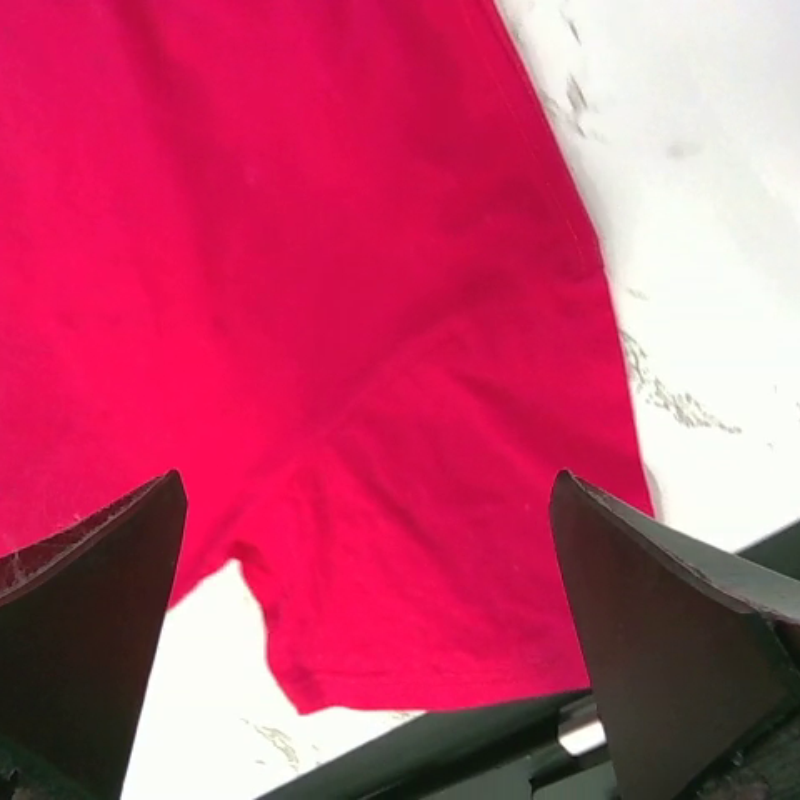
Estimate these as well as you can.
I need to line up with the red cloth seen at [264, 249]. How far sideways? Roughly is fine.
Left by 4 cm.

